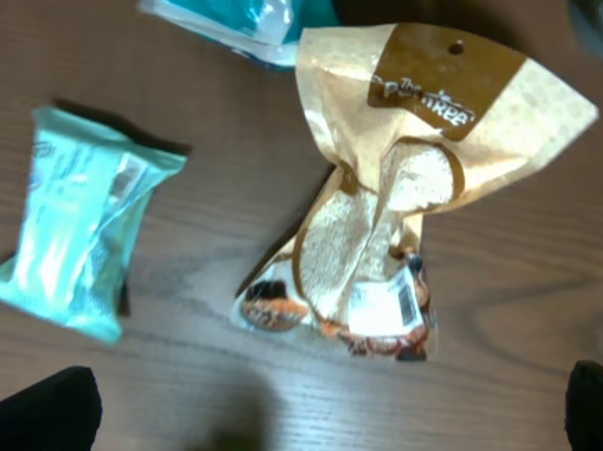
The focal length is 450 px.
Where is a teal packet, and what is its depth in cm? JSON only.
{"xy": [96, 173], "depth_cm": 25.4}
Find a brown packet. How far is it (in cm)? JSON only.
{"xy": [443, 116], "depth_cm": 26.3}
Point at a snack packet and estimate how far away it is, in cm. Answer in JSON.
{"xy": [251, 16], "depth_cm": 22.7}
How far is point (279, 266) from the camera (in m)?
0.288
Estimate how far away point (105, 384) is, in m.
0.307
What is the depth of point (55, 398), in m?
0.085
